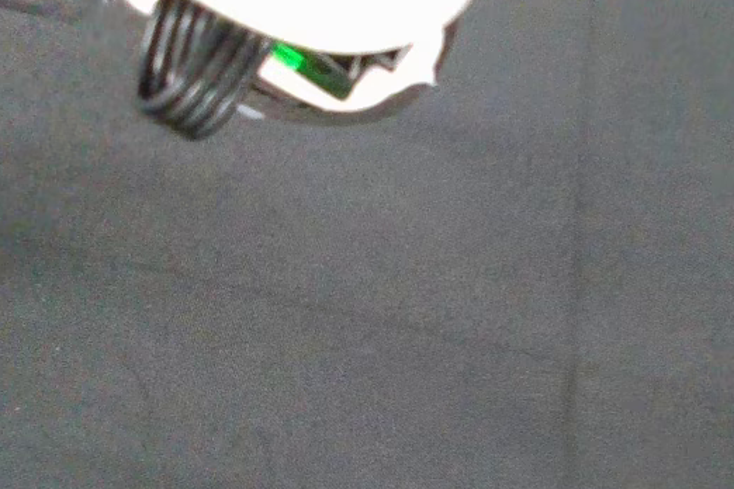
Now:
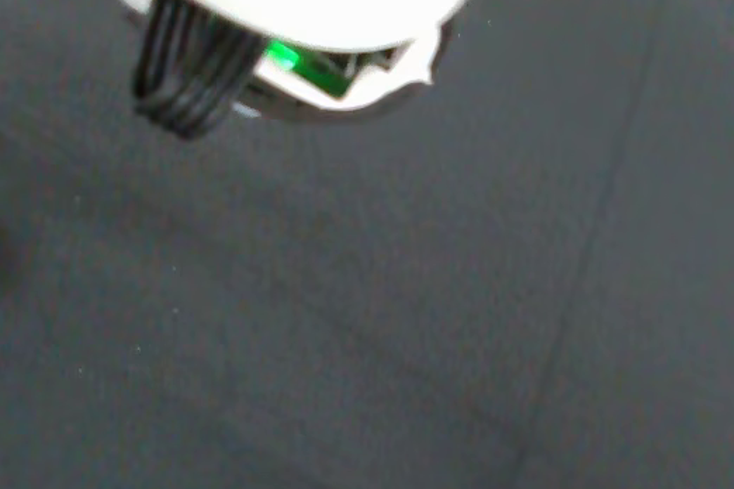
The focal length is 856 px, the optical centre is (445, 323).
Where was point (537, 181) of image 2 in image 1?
[496, 55]
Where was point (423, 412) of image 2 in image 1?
[423, 369]
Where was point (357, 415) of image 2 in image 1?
[334, 399]
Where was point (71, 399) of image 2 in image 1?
out of view
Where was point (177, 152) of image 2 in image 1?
[17, 163]
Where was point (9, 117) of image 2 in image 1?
out of view
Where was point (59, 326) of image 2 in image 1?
out of view
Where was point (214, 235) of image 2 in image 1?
[87, 243]
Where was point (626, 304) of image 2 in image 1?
[658, 159]
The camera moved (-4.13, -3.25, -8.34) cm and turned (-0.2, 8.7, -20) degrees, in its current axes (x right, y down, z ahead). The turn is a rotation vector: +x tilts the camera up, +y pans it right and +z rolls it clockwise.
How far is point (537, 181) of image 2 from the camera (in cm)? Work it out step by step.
In image 1: (496, 55)
Lens distortion: small
With the camera's turn undone = (496, 55) rotated by (0.2, -8.7, 20) degrees = (457, 64)
Disparity in y = 64 - 181 = -117 px
Pixels from centre = 64 - 323 = -259 px
Depth = (focal length × move down - pixels from centre × move ahead) / disparity = (856 × (-3.25) - (-259) × (-8.34)) / (-117) = (-2782 - 2160.06) / (-117) = -4942.06 / (-117) = 42.2 cm
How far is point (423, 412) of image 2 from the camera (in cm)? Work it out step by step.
In image 1: (423, 369)
Lens distortion: small
With the camera's turn undone = (423, 369) rotated by (0.2, -8.7, 20) degrees = (280, 334)
Disparity in x = 280 - 423 = -143 px
Pixels from centre = 280 - 445 = -165 px
Depth = (focal length × move right - pixels from centre × move ahead) / disparity = (856 × (-4.13) - (-165) × (-8.34)) / (-143) = (-3535.28 - 1376.1) / (-143) = -4911.38 / (-143) = 34.3 cm
